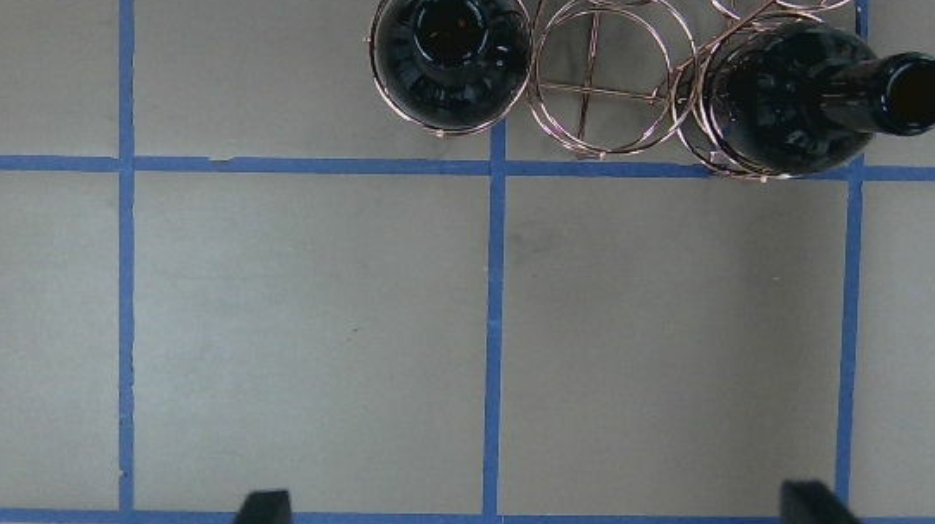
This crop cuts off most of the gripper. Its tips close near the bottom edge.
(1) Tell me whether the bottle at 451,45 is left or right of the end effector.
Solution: left
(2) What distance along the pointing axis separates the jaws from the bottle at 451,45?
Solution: 11.8 centimeters
